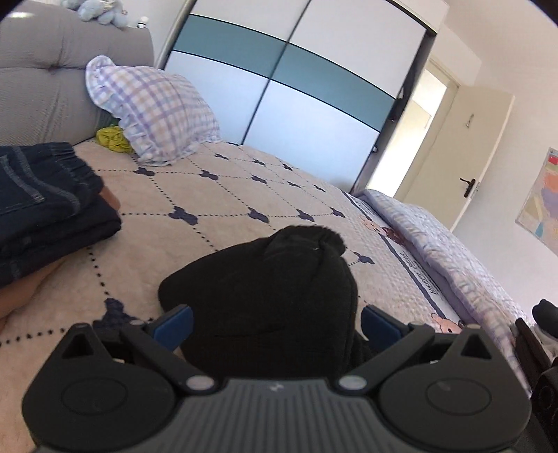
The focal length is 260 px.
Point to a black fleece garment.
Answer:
(265, 289)

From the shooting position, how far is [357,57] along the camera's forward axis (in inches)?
53.30

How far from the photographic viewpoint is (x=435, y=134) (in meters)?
2.158

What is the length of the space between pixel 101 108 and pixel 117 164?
0.690ft

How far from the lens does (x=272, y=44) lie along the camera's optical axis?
4.298 feet

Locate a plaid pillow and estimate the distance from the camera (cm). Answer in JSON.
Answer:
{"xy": [153, 112], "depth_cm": 58.9}

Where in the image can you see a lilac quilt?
[453,251]

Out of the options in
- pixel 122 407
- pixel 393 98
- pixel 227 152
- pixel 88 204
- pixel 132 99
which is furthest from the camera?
pixel 393 98

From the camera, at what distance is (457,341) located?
7.0 cm

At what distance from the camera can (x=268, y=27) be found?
124.4cm

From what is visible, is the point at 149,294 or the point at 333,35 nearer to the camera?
the point at 149,294

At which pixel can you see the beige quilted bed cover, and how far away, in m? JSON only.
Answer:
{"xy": [209, 202], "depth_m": 0.575}

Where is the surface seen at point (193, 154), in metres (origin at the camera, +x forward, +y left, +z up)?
(0.825, 0.284, 0.312)

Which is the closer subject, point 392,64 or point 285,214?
point 285,214

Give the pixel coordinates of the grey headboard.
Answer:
(52, 69)

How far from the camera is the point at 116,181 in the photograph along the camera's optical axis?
0.474 m

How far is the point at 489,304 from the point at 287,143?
4.939 ft

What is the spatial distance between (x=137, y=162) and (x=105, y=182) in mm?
183

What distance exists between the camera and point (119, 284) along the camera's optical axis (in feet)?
0.879

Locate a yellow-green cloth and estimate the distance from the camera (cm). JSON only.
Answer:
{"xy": [111, 139], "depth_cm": 58.9}

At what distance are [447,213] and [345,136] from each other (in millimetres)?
1129

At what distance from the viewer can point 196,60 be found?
133.2cm

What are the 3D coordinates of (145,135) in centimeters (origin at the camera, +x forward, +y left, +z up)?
(59.4, 35.4, 29.8)
